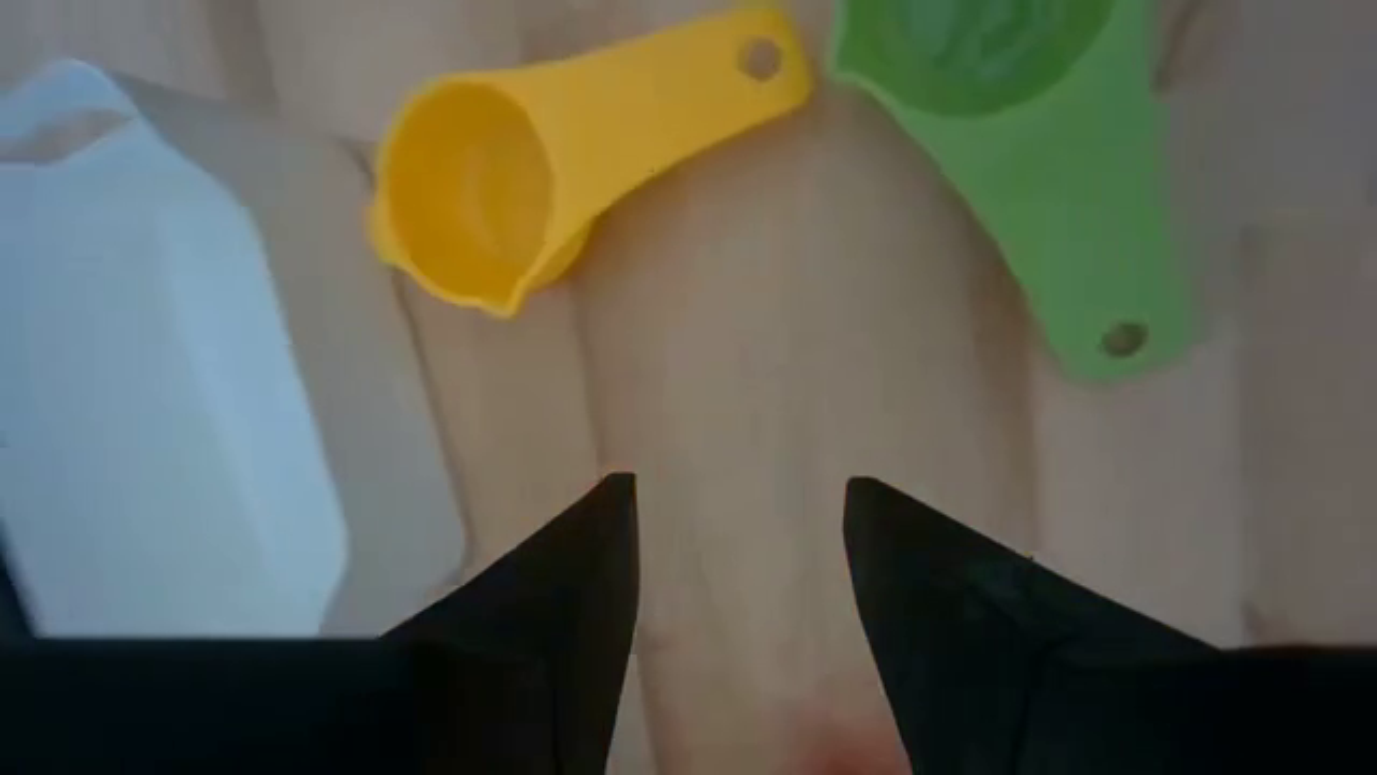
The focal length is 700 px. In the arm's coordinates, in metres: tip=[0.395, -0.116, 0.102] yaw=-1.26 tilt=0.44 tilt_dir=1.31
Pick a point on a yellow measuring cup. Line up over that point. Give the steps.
Yellow measuring cup: at (519, 147)
Spot straight below the gripper: (859, 421)
Offset right in the picture ≈ -0.102 m
Offset up in the picture ≈ 0.082 m
Picture right, in the arm's axes = (cos(yaw), sin(yaw)) = (cos(-1.26), sin(-1.26)) = (0.306, -0.952)
Picture up, in the arm's axes = (-sin(yaw), cos(yaw)) = (0.952, 0.306)
Move = offset right · picture right + offset up · picture up = -0.102 · (0.306, -0.952) + 0.082 · (0.952, 0.306) = (0.047, 0.122) m
New position = tip + move = (0.395, -0.116) + (0.047, 0.122) = (0.442, 0.006) m
Distance to move = √(0.047² + 0.122²) = 0.131 m
Lined up before the move (within 0.02 m)? 0.131 ≥ 0.02, so no
